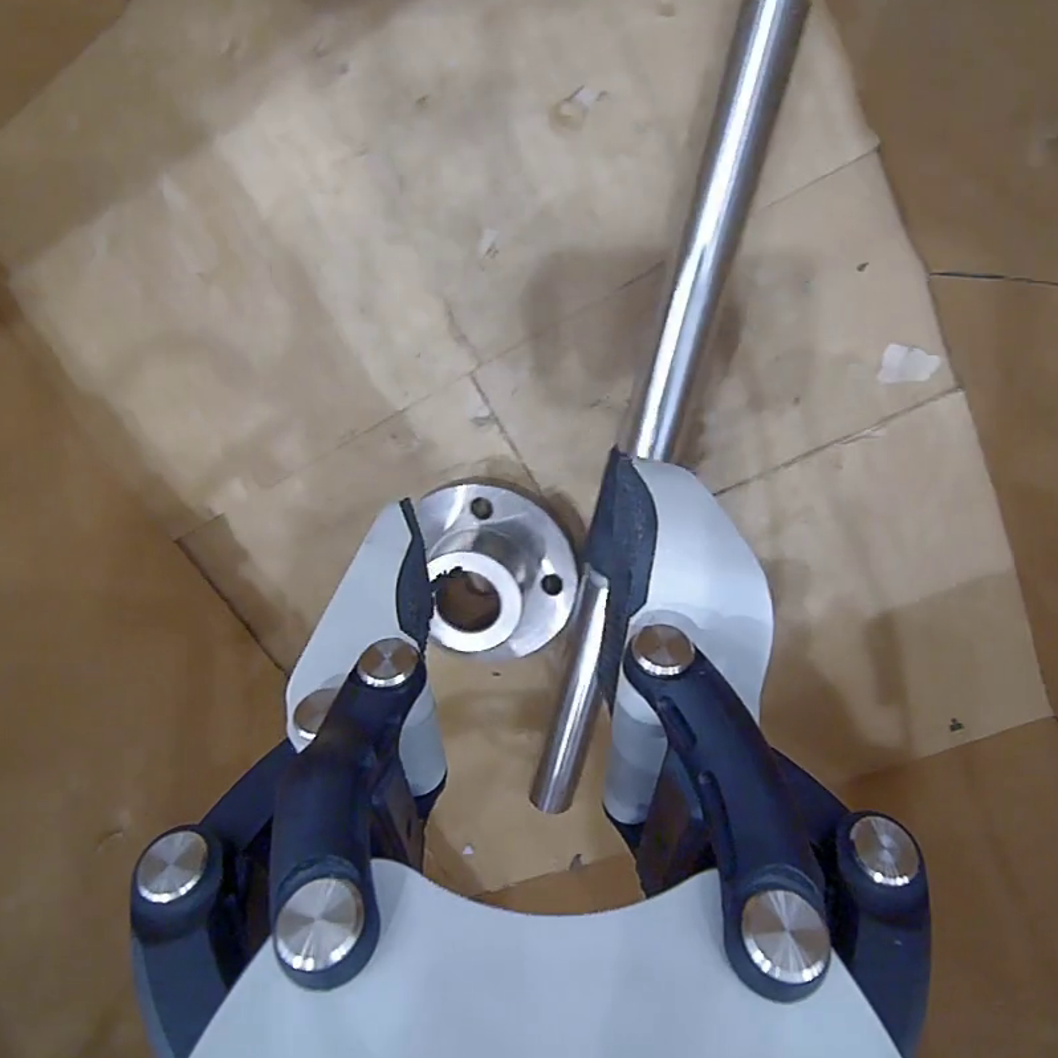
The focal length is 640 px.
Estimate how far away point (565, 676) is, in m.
0.188
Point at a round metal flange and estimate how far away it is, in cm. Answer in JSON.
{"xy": [501, 565], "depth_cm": 16.6}
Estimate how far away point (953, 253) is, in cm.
12.8
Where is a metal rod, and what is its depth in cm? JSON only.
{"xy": [773, 11], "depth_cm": 12.0}
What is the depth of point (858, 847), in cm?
7.0
